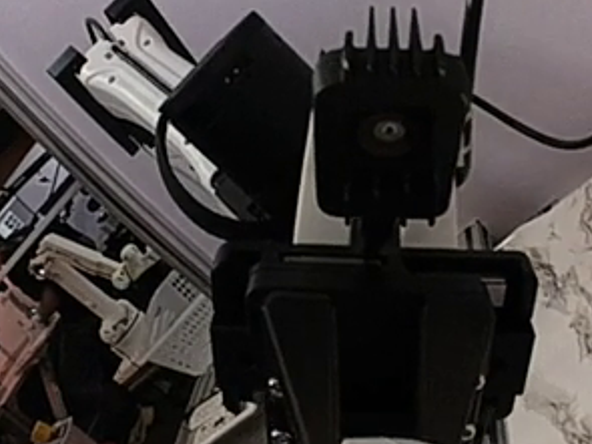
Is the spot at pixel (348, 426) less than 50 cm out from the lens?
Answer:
Yes
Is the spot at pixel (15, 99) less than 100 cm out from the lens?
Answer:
Yes
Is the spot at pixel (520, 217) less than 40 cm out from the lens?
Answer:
No
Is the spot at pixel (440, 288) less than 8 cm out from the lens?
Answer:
No
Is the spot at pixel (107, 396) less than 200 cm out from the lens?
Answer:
No
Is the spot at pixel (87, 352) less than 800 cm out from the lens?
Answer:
Yes
